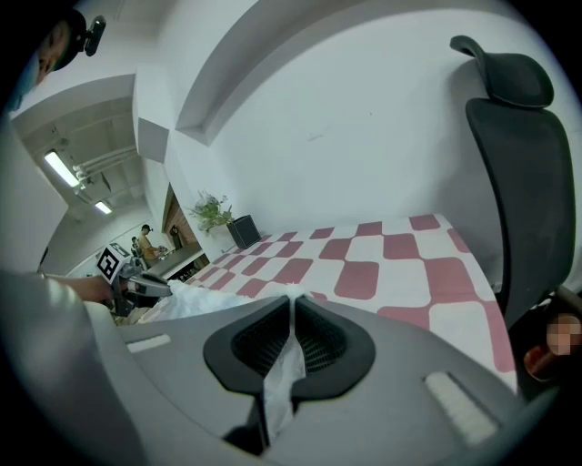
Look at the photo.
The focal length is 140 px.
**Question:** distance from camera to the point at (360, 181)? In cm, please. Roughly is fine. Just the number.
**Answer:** 37

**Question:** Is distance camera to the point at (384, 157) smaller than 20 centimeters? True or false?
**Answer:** false

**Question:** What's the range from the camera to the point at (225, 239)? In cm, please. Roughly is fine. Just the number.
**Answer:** 72

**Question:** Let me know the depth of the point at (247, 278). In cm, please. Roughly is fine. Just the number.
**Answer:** 34

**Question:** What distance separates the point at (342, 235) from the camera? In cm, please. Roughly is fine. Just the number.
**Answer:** 36

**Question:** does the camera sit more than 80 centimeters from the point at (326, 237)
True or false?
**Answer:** false

